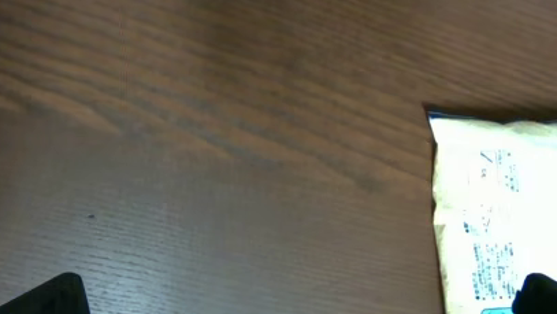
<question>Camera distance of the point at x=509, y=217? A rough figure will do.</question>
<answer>That's 0.29 m.</answer>
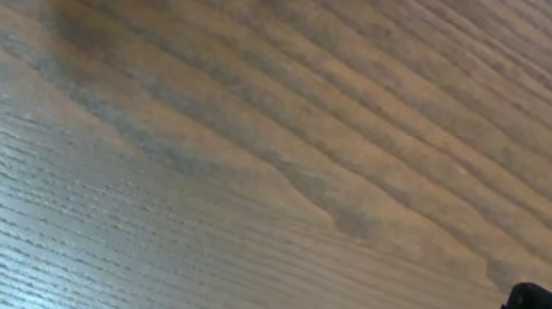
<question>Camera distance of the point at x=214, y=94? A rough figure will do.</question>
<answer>That's 0.21 m.</answer>
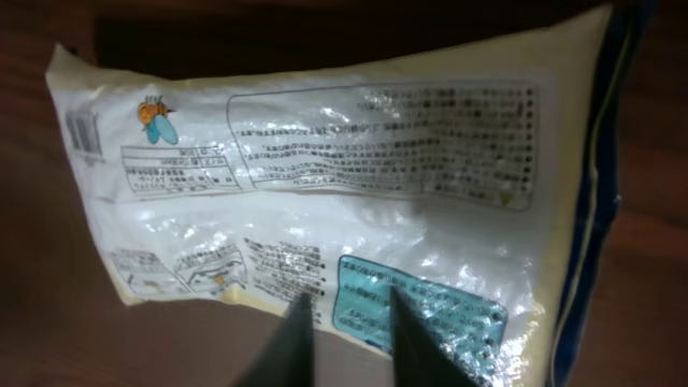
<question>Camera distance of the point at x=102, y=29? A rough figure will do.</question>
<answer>That's 0.16 m.</answer>
